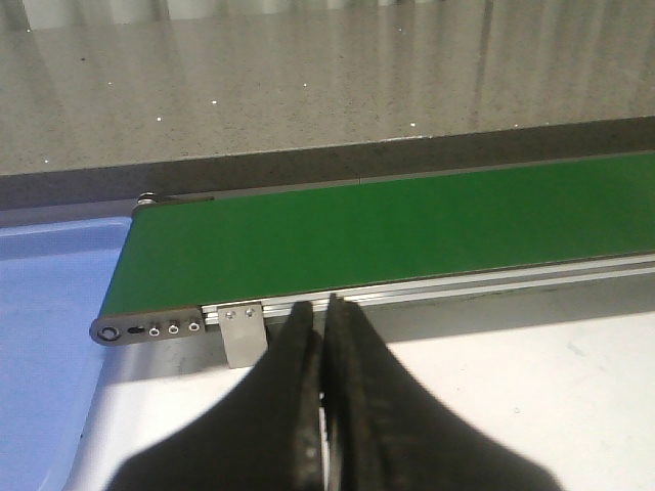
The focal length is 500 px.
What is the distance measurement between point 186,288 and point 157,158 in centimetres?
18.9

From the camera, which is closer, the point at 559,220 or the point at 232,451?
the point at 232,451

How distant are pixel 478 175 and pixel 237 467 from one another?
485 mm

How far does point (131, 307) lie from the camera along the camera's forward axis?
380 mm

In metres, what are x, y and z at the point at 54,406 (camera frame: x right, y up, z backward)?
(-0.209, -0.141, -0.387)

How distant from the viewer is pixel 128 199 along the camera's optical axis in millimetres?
543

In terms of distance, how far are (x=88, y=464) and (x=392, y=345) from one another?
9.53 inches

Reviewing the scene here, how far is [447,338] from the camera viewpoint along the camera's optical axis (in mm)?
431

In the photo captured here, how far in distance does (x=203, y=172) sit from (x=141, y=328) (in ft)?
0.671

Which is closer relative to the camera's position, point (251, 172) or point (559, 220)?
point (559, 220)

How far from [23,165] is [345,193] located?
33.7 centimetres

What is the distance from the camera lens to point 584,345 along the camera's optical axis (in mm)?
417

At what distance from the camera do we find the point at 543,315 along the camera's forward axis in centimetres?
44.6

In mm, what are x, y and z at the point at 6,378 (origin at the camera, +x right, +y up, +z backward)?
(-262, -127, -411)

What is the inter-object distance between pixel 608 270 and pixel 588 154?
0.216 m

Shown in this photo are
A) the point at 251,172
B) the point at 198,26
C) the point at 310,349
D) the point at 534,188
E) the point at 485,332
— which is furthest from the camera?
the point at 198,26

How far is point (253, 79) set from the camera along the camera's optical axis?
71.8 centimetres

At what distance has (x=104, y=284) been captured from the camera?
1.610 ft

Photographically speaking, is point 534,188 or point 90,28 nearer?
point 534,188

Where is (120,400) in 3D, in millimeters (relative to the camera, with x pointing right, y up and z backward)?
(-162, -138, -393)

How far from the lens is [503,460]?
2.47 inches

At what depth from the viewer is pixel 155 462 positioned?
0.061 m

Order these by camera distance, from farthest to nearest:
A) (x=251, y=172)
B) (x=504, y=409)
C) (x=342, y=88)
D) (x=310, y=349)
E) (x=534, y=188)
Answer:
1. (x=342, y=88)
2. (x=251, y=172)
3. (x=534, y=188)
4. (x=504, y=409)
5. (x=310, y=349)
